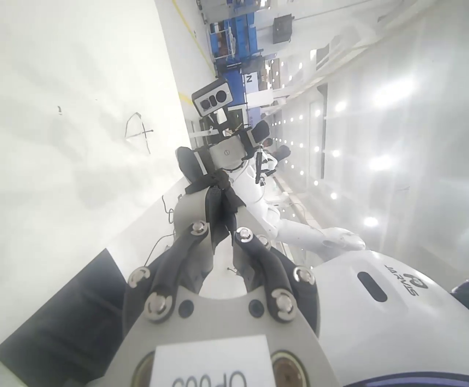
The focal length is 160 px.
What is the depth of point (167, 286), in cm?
6.6
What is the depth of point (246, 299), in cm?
6.4
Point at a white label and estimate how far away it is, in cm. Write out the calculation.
Pixel: (236, 362)
Opposite edges: (154, 361), (270, 361)
Span in the image = 270 − 154 = 116 px
Actual span ≈ 3.4 cm
Distance from the camera = focal length × actual span ÷ span in the image = 160 × 3.4 ÷ 116 = 4.7 cm
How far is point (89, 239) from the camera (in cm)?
24.6
